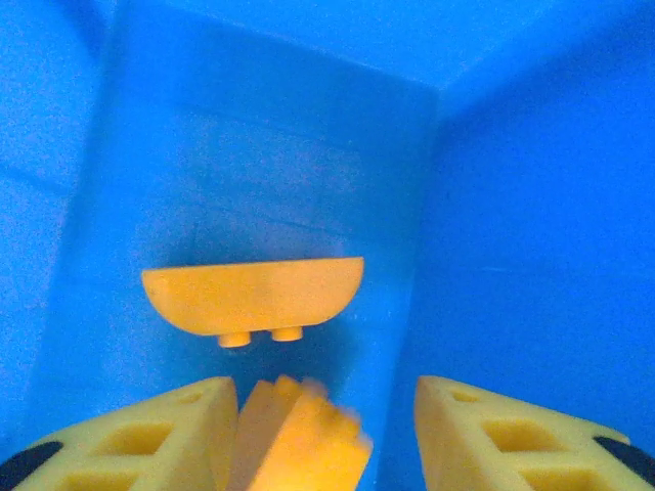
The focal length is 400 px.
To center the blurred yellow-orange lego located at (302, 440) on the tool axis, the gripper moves 0.6 cm to the left and 2.4 cm down.
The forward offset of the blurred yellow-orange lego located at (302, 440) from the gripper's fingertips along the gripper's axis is 0.8 cm.
